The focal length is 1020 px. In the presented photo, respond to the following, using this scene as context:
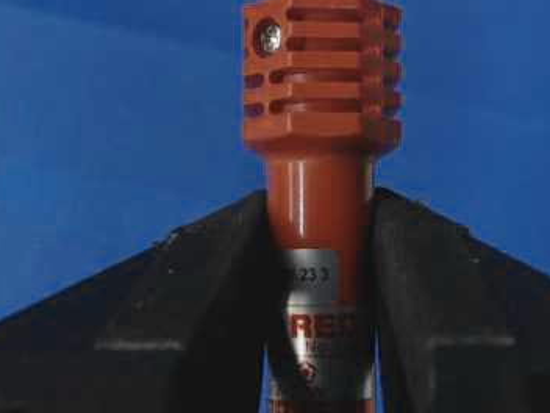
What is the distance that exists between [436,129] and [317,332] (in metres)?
0.13

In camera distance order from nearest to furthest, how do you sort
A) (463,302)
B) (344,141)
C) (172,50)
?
(463,302) → (344,141) → (172,50)

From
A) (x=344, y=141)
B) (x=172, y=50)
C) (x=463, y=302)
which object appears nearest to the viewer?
(x=463, y=302)

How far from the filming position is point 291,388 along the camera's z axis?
0.14m

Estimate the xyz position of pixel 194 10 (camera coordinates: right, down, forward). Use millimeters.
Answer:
(-21, -51, 266)

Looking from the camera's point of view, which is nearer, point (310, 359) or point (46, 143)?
point (310, 359)

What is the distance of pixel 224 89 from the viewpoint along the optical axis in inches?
10.35

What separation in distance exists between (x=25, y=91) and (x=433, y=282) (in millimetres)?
192

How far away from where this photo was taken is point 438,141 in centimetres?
26.3

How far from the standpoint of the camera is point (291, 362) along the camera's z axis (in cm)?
14.4

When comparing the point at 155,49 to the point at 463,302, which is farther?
the point at 155,49

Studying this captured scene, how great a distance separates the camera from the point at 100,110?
0.874ft

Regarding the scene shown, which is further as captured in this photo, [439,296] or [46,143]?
[46,143]

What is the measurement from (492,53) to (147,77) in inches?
3.56

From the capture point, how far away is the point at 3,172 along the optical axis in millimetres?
269

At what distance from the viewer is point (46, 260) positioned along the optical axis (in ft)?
0.87

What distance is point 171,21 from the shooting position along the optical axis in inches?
10.50

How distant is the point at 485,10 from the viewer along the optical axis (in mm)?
266

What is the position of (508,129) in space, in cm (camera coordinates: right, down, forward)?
(6.0, -2.0, 26.0)

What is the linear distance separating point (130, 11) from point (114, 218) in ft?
0.18

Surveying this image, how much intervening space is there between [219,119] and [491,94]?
71 mm

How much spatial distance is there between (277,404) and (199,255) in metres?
0.04

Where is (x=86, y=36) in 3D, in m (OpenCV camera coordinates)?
(-0.050, -0.045, 0.270)
